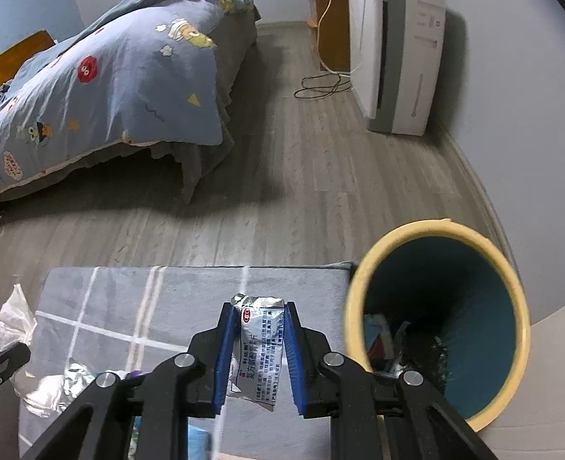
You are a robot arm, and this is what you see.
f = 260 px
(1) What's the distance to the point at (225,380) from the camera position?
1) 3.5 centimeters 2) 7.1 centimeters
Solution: 2
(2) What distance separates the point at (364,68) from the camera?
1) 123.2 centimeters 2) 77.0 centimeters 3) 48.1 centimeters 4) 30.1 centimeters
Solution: 2
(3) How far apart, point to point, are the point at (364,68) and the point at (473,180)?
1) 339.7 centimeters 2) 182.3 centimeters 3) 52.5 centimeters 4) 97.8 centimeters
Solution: 3
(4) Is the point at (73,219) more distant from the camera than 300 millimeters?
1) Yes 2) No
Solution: 1
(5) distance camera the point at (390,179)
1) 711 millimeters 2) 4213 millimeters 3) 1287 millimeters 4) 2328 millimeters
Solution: 1
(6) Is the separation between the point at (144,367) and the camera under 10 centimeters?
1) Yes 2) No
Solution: 2
